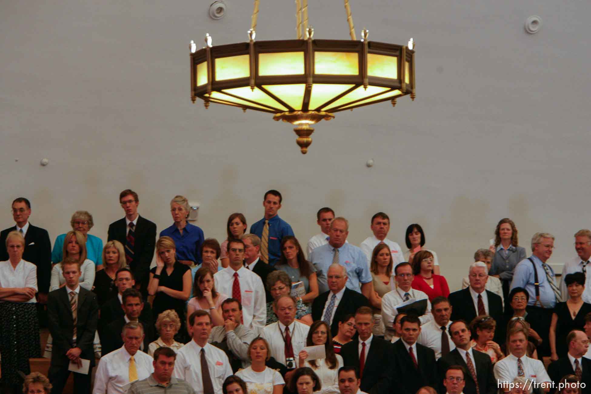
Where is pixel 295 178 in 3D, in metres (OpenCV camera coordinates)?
(0.00, -0.20, 19.09)

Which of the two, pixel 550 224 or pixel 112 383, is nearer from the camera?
pixel 112 383

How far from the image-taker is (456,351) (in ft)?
45.1

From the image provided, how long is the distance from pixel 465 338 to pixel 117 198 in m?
5.55

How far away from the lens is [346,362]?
13430 mm

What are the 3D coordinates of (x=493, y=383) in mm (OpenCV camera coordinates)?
(1496, 1409, 13695)

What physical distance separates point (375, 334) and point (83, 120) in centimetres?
487

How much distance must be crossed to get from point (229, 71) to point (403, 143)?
11.4 meters

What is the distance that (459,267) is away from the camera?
1983 centimetres

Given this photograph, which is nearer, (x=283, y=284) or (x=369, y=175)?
(x=283, y=284)

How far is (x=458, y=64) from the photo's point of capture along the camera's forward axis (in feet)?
66.0

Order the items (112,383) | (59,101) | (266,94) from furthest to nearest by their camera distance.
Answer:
(59,101) > (112,383) > (266,94)

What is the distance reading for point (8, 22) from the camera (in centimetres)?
1792

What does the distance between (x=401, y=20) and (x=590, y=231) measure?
14.2 feet

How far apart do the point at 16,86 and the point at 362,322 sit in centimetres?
594

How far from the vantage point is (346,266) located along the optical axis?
1512 centimetres

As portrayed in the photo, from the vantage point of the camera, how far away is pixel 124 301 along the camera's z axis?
1348 centimetres

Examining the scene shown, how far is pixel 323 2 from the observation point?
19203 millimetres

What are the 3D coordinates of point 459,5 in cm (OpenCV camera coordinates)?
(182, -212, 2006)

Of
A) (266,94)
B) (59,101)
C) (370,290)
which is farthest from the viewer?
(59,101)

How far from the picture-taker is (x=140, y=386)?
39.8ft

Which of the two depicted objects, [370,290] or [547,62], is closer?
[370,290]

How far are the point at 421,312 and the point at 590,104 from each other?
22.5ft
